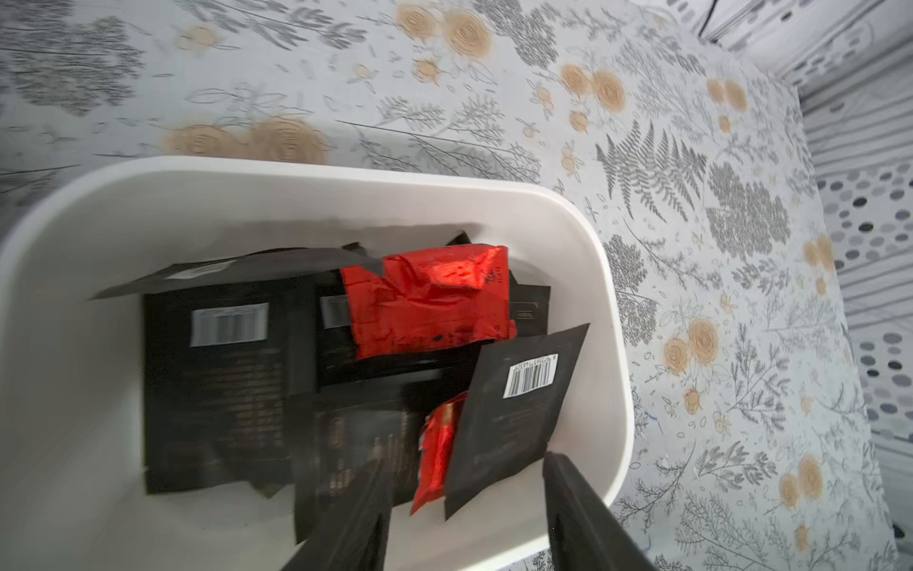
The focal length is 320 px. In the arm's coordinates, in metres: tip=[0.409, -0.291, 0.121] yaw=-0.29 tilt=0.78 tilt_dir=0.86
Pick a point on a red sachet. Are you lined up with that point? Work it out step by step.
Red sachet: pixel (439, 300)
Going straight down, the gripper lands at: (419, 437)
Gap right in the picture ≈ 0.010 m
Gap up in the picture ≈ 0.057 m
Picture right, in the arm's axes = (cos(yaw), sin(yaw)) = (cos(-0.29), sin(-0.29)) = (0.958, -0.286)
Picture up, in the arm's axes = (-sin(yaw), cos(yaw)) = (0.286, 0.958)
Move = gap right × picture right + gap up × picture up = 0.010 × (0.958, -0.286) + 0.057 × (0.286, 0.958) = (0.026, 0.052) m
Target = tip + move = (0.409, -0.291) + (0.026, 0.052) = (0.435, -0.239) m
Distance to move = √(0.026² + 0.052²) = 0.058 m
Lined up (within 0.02 m)? 0.058 ≥ 0.02, so no
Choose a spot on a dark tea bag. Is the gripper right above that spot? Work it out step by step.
Dark tea bag: pixel (524, 367)
Going straight down, the gripper lands at: (419, 437)
Gap right in the picture ≈ 0.046 m
Gap up in the picture ≈ 0.027 m
Picture right, in the arm's axes = (cos(yaw), sin(yaw)) = (cos(-0.29), sin(-0.29)) = (0.958, -0.286)
Picture up, in the arm's axes = (-sin(yaw), cos(yaw)) = (0.286, 0.958)
Move = gap right × picture right + gap up × picture up = 0.046 × (0.958, -0.286) + 0.027 × (0.286, 0.958) = (0.052, 0.013) m
Target = tip + move = (0.409, -0.291) + (0.052, 0.013) = (0.461, -0.278) m
Distance to move = √(0.052² + 0.013²) = 0.054 m
Lined up (within 0.02 m)? 0.054 ≥ 0.02, so no
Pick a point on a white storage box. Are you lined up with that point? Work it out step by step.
White storage box: pixel (144, 215)
Going straight down, the gripper lands at: (419, 437)
Gap right in the picture ≈ -0.109 m
Gap up in the picture ≈ 0.080 m
Picture right, in the arm's axes = (cos(yaw), sin(yaw)) = (cos(-0.29), sin(-0.29)) = (0.958, -0.286)
Picture up, in the arm's axes = (-sin(yaw), cos(yaw)) = (0.286, 0.958)
Move = gap right × picture right + gap up × picture up = -0.109 × (0.958, -0.286) + 0.080 × (0.286, 0.958) = (-0.082, 0.108) m
Target = tip + move = (0.409, -0.291) + (-0.082, 0.108) = (0.327, -0.183) m
Distance to move = √((-0.082)² + 0.108²) = 0.136 m
Lined up (within 0.02 m)? 0.136 ≥ 0.02, so no
